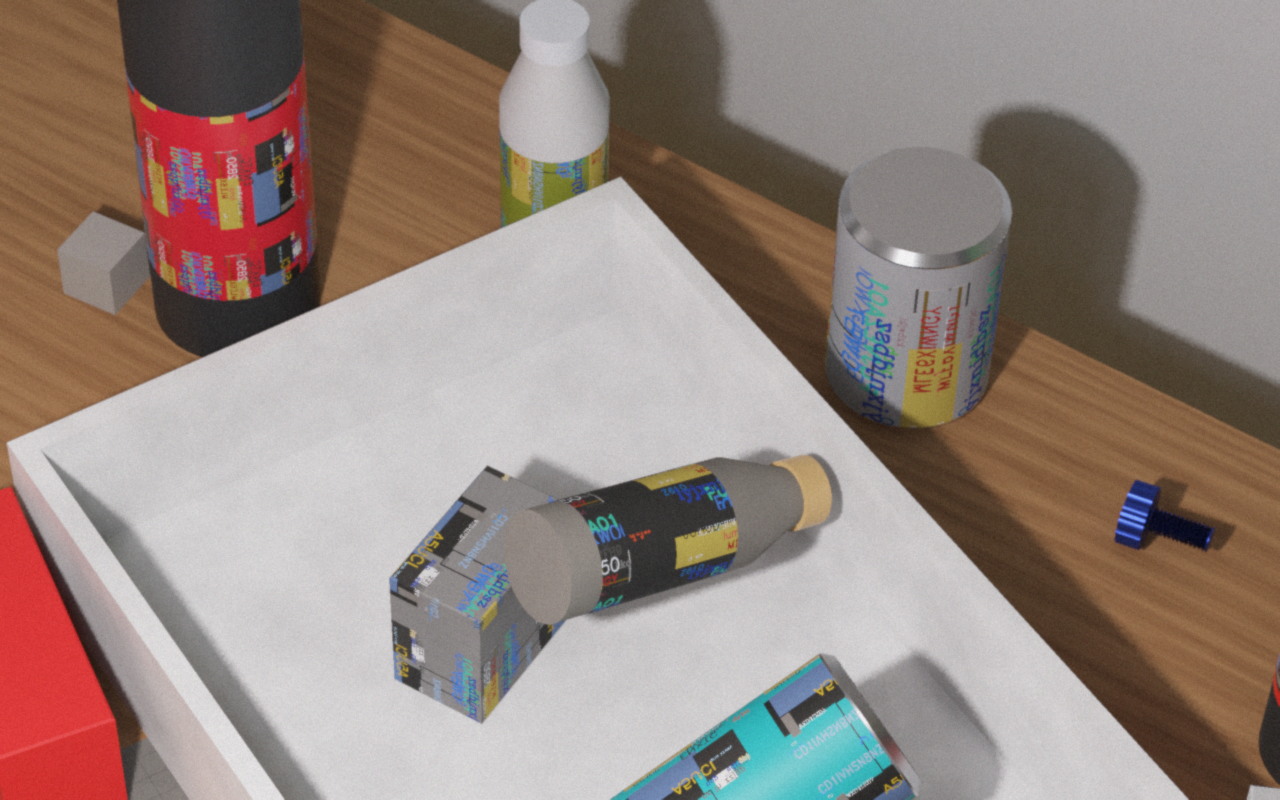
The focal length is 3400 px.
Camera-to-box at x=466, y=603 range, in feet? 4.4 feet.
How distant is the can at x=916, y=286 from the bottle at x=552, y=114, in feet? 0.6 feet.
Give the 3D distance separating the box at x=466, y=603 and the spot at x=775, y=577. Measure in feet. 0.5 feet.
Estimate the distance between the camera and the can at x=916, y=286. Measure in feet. 4.7 feet.
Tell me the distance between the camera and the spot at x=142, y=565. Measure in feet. 4.8 feet.
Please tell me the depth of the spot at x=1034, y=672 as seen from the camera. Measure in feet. 4.4 feet.
